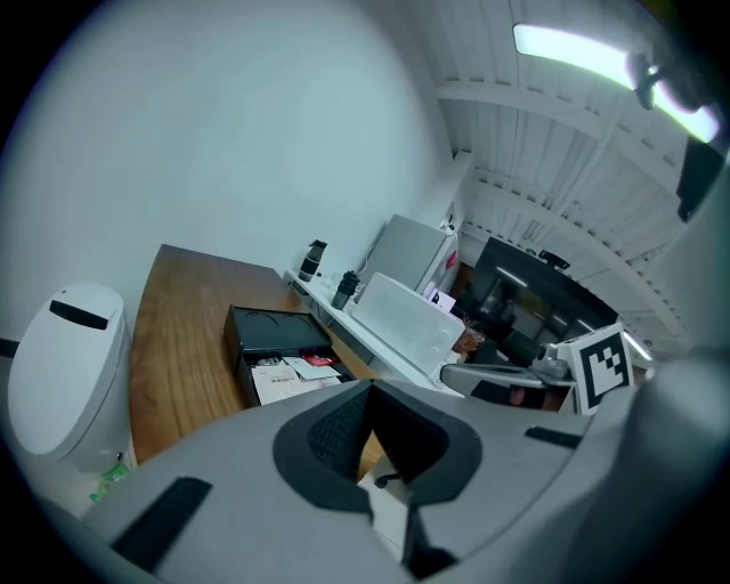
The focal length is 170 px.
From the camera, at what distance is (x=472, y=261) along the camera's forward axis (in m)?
4.165

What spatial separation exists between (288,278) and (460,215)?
7.929 feet

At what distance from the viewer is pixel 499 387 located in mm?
121

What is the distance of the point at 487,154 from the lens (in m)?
1.473

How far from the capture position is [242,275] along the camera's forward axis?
2.159 feet

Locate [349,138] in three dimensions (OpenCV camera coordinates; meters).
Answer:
(-0.104, -0.912, 0.803)

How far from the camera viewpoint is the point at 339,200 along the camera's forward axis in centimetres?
101.6

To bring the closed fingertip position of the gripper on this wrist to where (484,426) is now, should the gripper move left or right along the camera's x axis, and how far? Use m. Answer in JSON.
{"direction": "right", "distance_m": 0.039}

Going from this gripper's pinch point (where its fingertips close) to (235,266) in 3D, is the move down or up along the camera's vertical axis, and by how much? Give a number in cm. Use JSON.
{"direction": "up", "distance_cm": 18.5}

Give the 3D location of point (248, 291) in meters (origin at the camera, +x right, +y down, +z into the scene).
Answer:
(-0.452, -0.011, 0.579)

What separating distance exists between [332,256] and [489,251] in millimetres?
1189

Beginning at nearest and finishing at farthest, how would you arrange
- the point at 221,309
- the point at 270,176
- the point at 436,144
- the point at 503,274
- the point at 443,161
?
the point at 221,309 → the point at 270,176 → the point at 503,274 → the point at 436,144 → the point at 443,161

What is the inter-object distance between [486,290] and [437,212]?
43.11 inches

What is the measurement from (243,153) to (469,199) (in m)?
2.755

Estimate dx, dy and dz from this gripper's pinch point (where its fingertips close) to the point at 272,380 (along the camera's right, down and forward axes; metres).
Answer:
(-0.186, 0.108, 0.170)

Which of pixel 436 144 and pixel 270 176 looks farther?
pixel 436 144

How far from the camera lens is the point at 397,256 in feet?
4.230

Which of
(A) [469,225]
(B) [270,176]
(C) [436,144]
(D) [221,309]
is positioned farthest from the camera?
(A) [469,225]

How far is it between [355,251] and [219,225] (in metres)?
0.964

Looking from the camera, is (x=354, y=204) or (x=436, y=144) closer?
(x=354, y=204)

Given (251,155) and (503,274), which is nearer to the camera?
(251,155)

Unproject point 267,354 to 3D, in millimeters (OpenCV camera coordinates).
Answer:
(-202, 122, 312)

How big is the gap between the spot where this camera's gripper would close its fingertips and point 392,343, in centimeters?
63.3

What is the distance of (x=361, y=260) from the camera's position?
149.9cm

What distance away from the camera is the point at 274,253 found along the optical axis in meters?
0.899

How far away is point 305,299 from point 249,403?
0.702 meters

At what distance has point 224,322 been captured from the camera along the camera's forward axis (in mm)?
378
